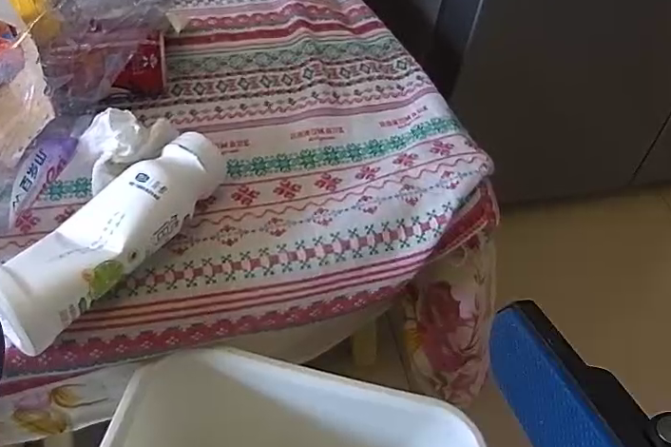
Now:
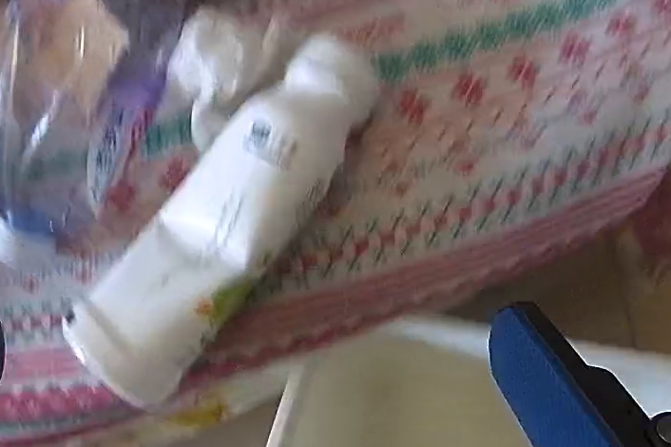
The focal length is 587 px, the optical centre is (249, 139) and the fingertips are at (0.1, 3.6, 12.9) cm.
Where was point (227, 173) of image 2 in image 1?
[114, 199]
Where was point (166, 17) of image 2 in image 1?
[84, 107]
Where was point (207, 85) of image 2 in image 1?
[109, 148]
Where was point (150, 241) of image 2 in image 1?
[50, 240]
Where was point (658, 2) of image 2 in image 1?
[435, 146]
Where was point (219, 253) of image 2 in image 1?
[102, 246]
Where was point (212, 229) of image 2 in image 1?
[98, 232]
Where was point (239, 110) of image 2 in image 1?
[127, 168]
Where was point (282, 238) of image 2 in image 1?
[145, 248]
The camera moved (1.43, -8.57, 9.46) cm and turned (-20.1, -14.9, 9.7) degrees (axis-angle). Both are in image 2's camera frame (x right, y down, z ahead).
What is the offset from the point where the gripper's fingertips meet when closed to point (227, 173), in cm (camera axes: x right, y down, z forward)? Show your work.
In image 1: (114, 199)
Lens distortion: small
Corrected for the turn = (114, 199) rotated by (20.1, 14.9, -9.7) degrees = (263, 0)
Disparity in y = 0 - 173 = -173 px
Pixels from centre = 0 - 139 = -139 px
Depth = (focal length * move down - pixels from centre * move ahead) / disparity = (587 * (-8.57) - (-139) * 9.46) / (-173) = (-5030.59 - (-1314.94)) / (-173) = -3715.65 / (-173) = 21.5 cm
Right of the camera = (x - centre x) * depth / focal length = (227 - 249) * 21.5 / 587 = -0.8 cm
Down from the camera = (y - centre y) * depth / focal length = (173 - 139) * 21.5 / 587 = 1.2 cm
Offset = (right, down, depth) - fingertips = (-0.8, 1.2, 21.5) - (0.1, 3.6, 12.9) = (-0.9, -2.4, 8.6) cm
Between the fingers? no
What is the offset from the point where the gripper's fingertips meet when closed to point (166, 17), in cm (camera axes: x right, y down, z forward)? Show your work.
In image 1: (84, 107)
Lens distortion: small
Corrected for the turn = (84, 107) rotated by (20.1, 14.9, -9.7) degrees = (214, -90)
Disparity in y = -90 - 17 = -107 px
Pixels from centre = -90 - 139 = -229 px
Depth = (focal length * move down - pixels from centre * move ahead) / disparity = (587 * (-8.57) - (-229) * 9.46) / (-107) = (-5030.59 - (-2166.34)) / (-107) = -2864.25 / (-107) = 26.8 cm
Right of the camera ~ -3.9 cm
Down from the camera ~ -5.7 cm
Offset = (right, down, depth) - fingertips = (-3.9, -5.7, 26.8) - (0.1, 3.6, 12.9) = (-4.0, -9.3, 13.9) cm
Between the fingers? no
